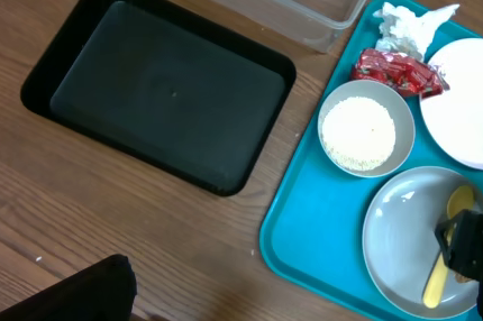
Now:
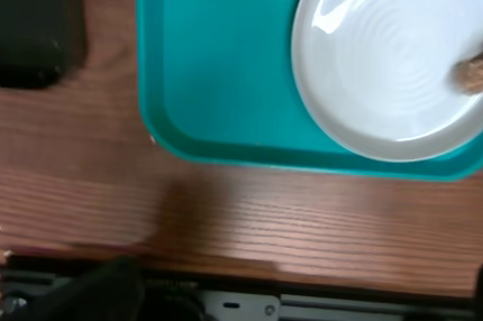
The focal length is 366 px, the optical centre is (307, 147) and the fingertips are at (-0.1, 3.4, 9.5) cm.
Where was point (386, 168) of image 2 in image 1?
out of view
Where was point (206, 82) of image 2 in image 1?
[304, 226]
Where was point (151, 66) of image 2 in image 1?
[277, 206]
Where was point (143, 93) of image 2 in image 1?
[266, 221]
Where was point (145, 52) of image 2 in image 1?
[279, 196]
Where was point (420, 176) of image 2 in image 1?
out of view
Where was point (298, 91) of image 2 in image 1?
[362, 250]
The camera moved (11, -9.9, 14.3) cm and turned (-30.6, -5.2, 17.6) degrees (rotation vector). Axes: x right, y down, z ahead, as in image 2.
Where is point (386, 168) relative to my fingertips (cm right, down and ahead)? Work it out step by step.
Same point in image 1: out of view, so can't triangulate
Depth ≈ 31.8 cm
Right of the camera = (x − centre x) × depth ÷ focal length = (386 − 307) × 31.8 ÷ 366 = 6.9 cm
Down from the camera = (y − centre y) × depth ÷ focal length = (168 − 147) × 31.8 ÷ 366 = 1.8 cm
From the fingertips = (right, down, depth) − fingertips = (6.9, 1.8, 31.8) − (-0.1, 3.4, 9.5) = (7.0, -1.6, 22.3) cm
Is that point where the fingertips would close? no
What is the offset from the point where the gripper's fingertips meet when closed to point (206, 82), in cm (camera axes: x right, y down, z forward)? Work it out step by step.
Same point in image 1: (304, 226)
Lens distortion: small
Corrected for the turn = (304, 226) rotated by (30.6, 5.2, -17.6) degrees = (332, 20)
Disparity in x = 332 − 206 = 126 px
Pixels from centre = 332 − 307 = 25 px
Depth = (focal length × move right − pixels from centre × move ahead) ÷ disparity = (366 × 11 − 25 × 14.3) ÷ 126 = (4026 − 357.5) ÷ 126 = 3668.5 ÷ 126 = 29.1 cm
Right of the camera = (x − centre x) × depth ÷ focal length = (206 − 307) × 29.1 ÷ 366 = -8.0 cm
Down from the camera = (y − centre y) × depth ÷ focal length = (82 − 147) × 29.1 ÷ 366 = -5.2 cm
From the fingertips = (right, down, depth) − fingertips = (-8.0, -5.2, 29.1) − (-0.1, 3.4, 9.5) = (-7.9, -8.6, 19.6) cm
Is that point where the fingertips would close? no
